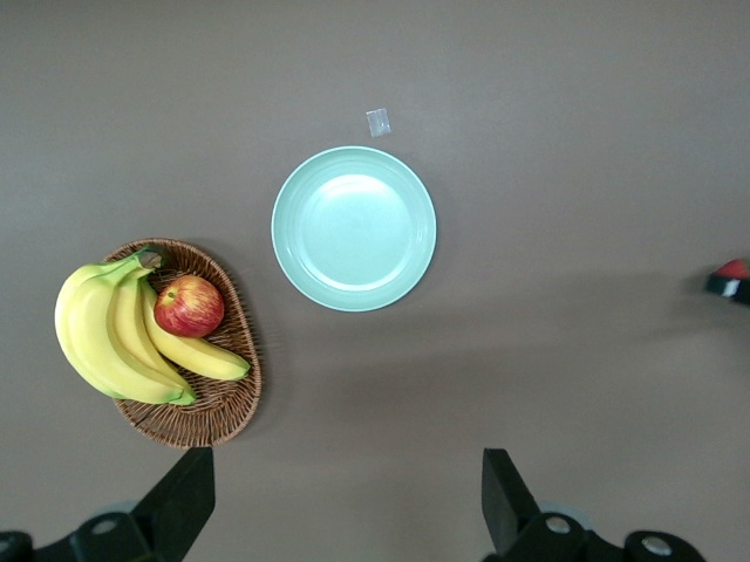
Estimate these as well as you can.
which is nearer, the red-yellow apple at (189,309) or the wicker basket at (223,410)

Looks like the red-yellow apple.

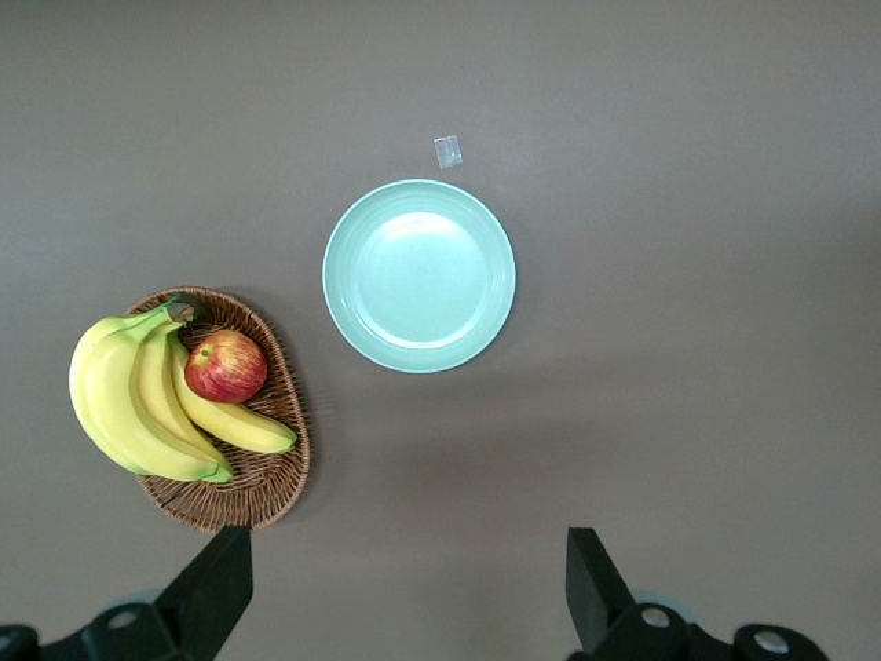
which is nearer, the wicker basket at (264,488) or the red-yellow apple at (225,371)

Looks like the red-yellow apple.

